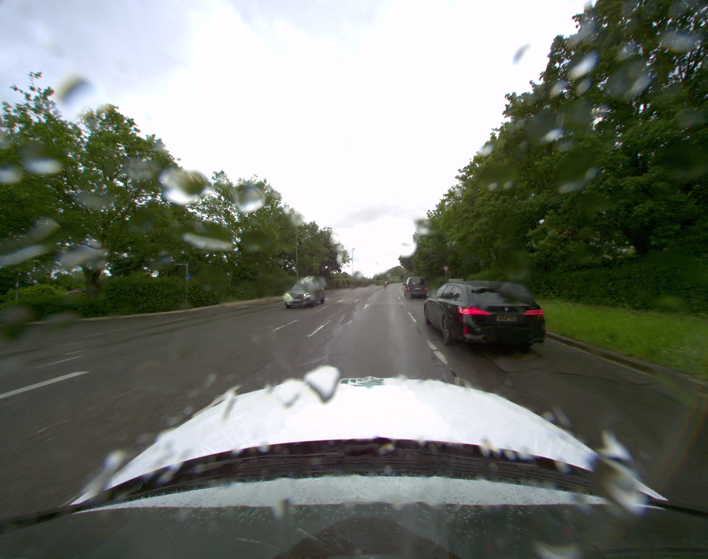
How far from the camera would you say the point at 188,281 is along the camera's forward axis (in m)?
20.1

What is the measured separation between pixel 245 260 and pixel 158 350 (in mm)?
20909

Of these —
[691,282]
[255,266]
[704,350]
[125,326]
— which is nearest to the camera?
[704,350]

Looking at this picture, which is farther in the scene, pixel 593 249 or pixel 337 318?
pixel 593 249

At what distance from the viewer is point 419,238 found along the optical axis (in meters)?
47.1

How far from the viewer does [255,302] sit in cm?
2188

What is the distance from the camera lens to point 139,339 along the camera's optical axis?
25.8ft

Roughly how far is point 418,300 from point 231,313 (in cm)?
1244

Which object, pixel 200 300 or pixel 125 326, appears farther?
pixel 200 300

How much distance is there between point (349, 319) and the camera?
10.6 meters

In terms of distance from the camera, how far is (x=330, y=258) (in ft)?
161

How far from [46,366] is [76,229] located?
17.4m

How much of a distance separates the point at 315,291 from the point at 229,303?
8923 millimetres

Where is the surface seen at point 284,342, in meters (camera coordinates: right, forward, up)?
(-1.88, 6.70, -1.60)

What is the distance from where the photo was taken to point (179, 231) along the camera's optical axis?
20734 millimetres

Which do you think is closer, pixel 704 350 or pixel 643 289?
pixel 704 350

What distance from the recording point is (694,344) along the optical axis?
4.40 m

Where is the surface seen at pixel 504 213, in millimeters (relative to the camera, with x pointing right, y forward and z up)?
(7649, 13882, 3345)

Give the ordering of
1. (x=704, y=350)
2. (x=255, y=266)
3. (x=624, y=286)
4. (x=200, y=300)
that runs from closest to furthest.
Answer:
1. (x=704, y=350)
2. (x=624, y=286)
3. (x=200, y=300)
4. (x=255, y=266)

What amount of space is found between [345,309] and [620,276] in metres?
11.7

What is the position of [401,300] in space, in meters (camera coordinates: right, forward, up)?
(3.20, 19.77, -1.68)

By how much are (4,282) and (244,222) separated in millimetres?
63241

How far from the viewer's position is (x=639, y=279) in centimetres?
964
